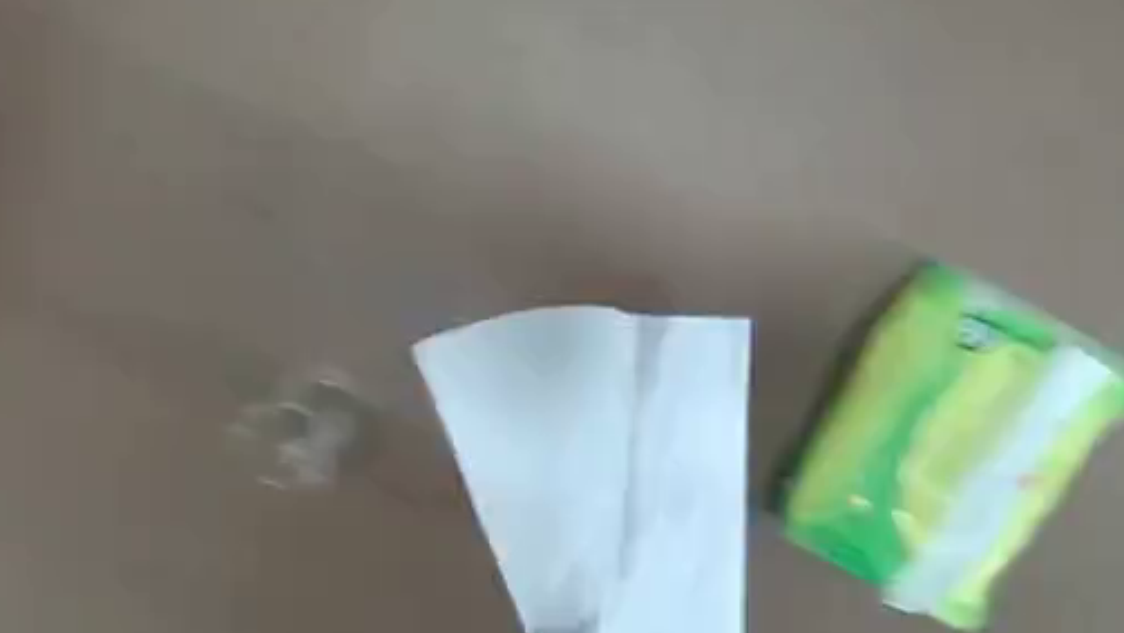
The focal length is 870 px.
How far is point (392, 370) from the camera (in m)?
0.401
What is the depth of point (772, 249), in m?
0.382
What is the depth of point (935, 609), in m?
0.363
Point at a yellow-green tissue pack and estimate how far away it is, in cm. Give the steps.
Pixel: (975, 405)
Opposite edges: (865, 578), (1043, 314)
Apparent span = sqrt((1043 - 865)**2 + (578 - 314)**2) = 318 px
Actual span ~ 12.6 cm
Depth = focal length * actual span / apparent span = 870 * 12.6 / 318 = 34.5 cm
